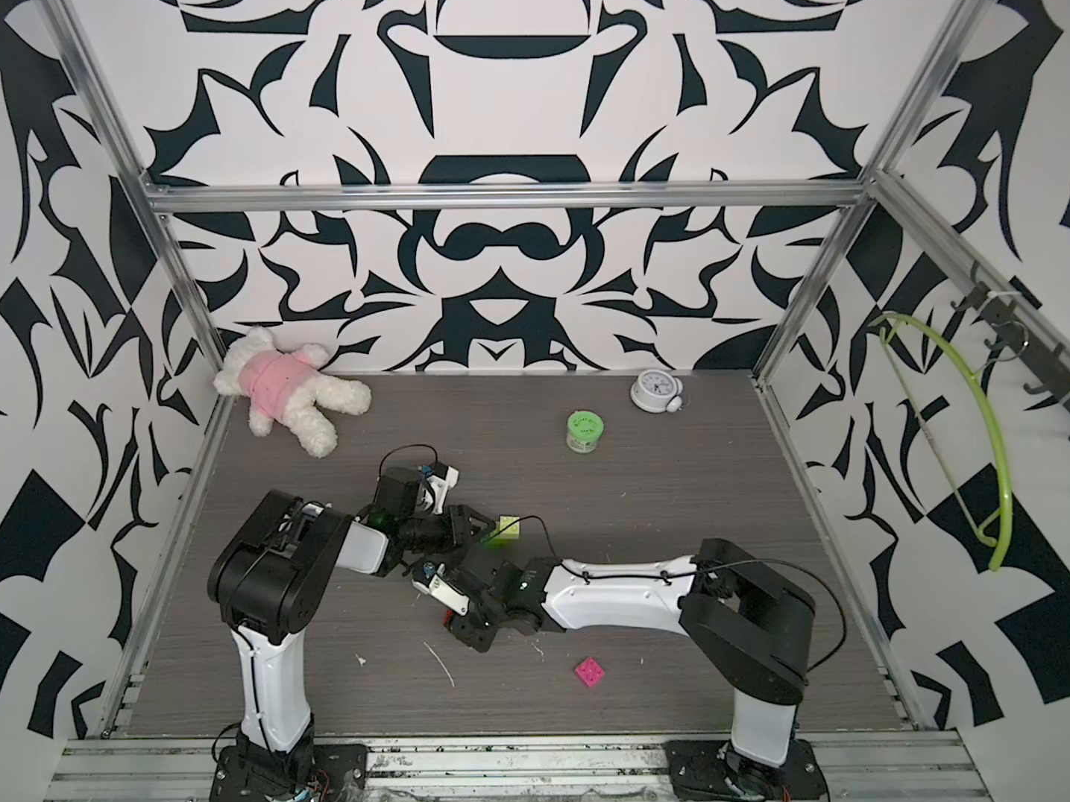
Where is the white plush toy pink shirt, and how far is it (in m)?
(279, 384), 1.080 m
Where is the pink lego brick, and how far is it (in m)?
(589, 672), 0.821 m
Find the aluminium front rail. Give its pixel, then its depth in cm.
(89, 777), 76.5 cm
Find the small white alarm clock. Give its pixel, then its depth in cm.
(658, 390), 115.6 cm
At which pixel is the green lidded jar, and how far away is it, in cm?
(584, 427), 108.0 cm
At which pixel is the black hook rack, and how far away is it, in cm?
(998, 310), 69.5 cm
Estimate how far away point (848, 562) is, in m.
1.01
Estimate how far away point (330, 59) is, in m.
0.81
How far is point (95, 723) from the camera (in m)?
0.84
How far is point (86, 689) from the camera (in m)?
0.82
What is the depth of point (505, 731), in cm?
79.1
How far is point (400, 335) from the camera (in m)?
1.20
